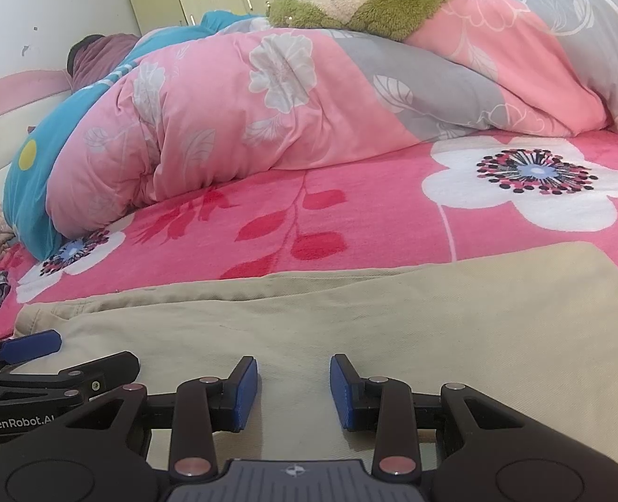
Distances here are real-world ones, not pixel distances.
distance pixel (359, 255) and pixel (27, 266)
roughly 22.6 in

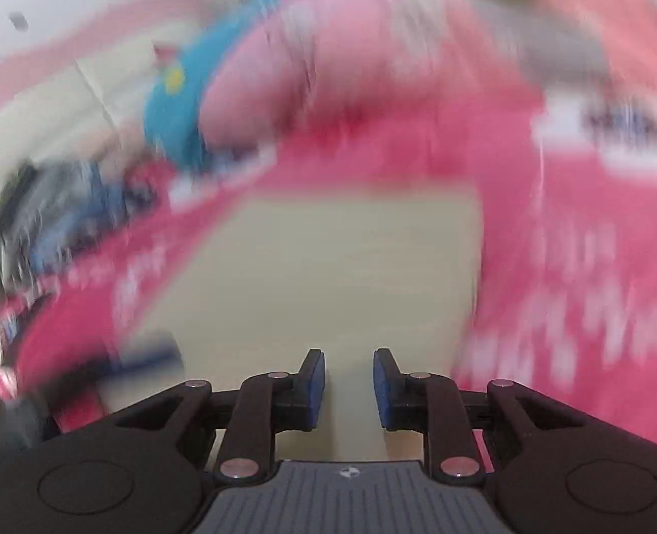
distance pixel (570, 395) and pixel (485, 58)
roughly 17.5 in

